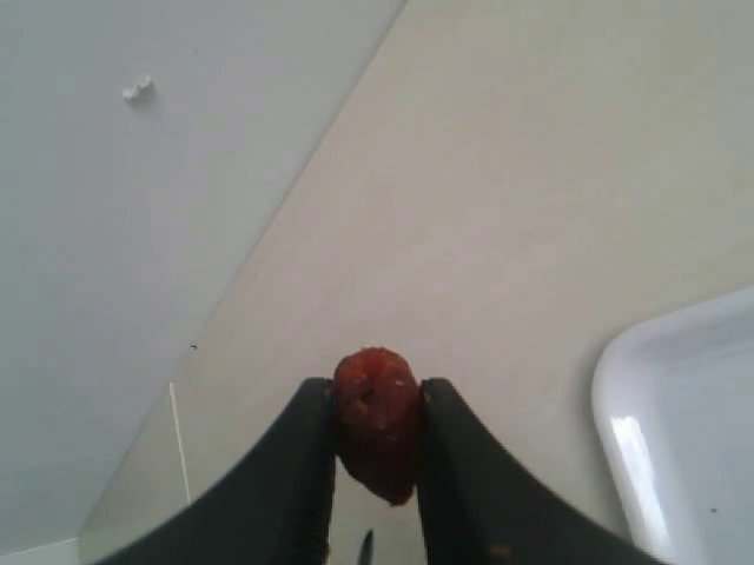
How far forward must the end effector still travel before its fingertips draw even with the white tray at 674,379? 6.6 cm
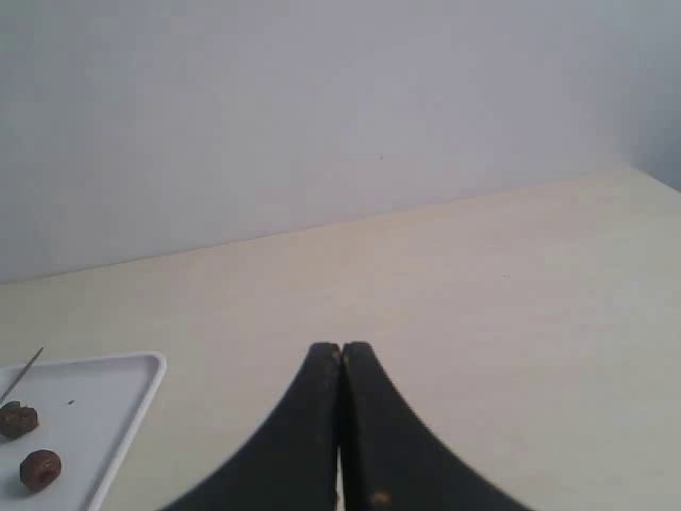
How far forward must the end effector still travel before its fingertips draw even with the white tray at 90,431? 24.9 cm
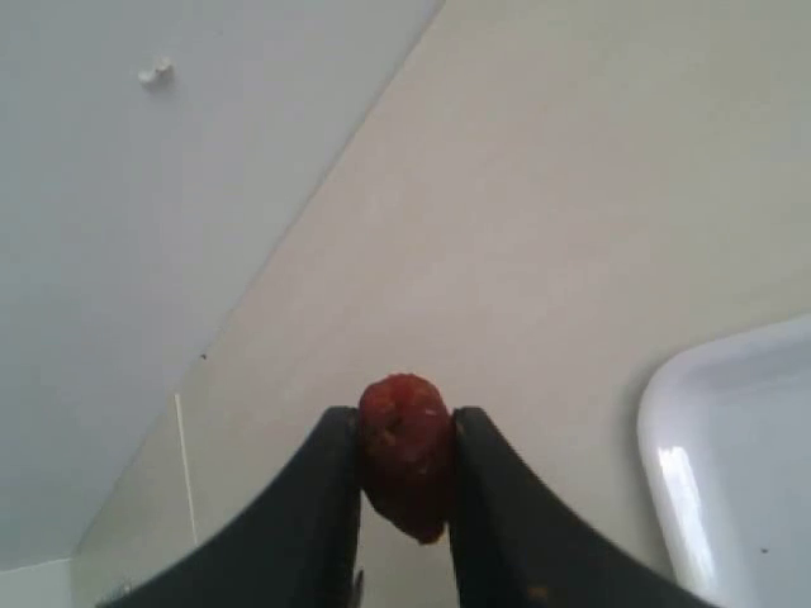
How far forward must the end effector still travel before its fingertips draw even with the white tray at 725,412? 6.6 cm
